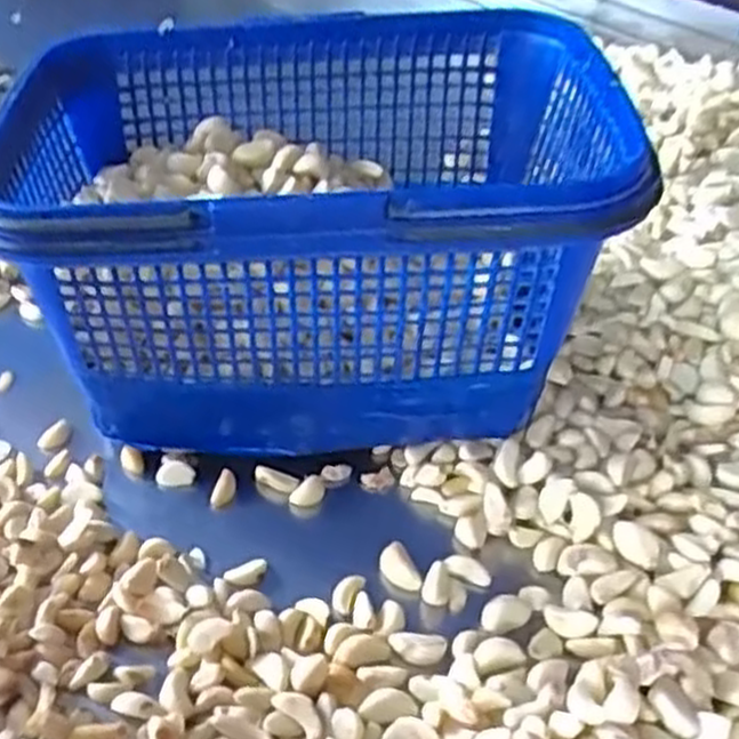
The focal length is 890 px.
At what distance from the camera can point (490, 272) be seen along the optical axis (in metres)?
0.440

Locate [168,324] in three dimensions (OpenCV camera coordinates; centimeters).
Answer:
(-10.4, -2.3, 45.3)

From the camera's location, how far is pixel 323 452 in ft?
1.723

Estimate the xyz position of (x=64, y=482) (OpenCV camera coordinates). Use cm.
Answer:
(-18.3, 6.8, 51.0)

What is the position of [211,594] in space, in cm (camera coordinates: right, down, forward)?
(-8.3, 11.9, 45.2)

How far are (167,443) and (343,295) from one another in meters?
0.149

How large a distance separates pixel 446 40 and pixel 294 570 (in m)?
0.346

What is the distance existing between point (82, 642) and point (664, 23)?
32.05 inches

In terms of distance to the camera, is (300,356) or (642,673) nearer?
(642,673)

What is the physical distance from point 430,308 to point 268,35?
9.60 inches

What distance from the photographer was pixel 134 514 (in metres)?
0.503

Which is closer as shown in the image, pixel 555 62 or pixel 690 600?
pixel 690 600

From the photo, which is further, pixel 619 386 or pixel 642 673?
pixel 619 386

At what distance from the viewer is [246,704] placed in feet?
1.321

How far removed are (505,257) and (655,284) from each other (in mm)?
232

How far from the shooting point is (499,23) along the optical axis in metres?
0.597

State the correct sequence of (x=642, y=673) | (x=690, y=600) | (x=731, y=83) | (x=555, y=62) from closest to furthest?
1. (x=642, y=673)
2. (x=690, y=600)
3. (x=555, y=62)
4. (x=731, y=83)

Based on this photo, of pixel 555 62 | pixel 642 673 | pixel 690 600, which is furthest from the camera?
pixel 555 62

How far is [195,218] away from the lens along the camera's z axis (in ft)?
1.334

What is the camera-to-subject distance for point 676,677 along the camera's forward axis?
16.56 inches

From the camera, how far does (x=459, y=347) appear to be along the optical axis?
482 mm

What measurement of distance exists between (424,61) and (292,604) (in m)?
0.361

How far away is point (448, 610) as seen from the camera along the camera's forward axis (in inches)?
18.18
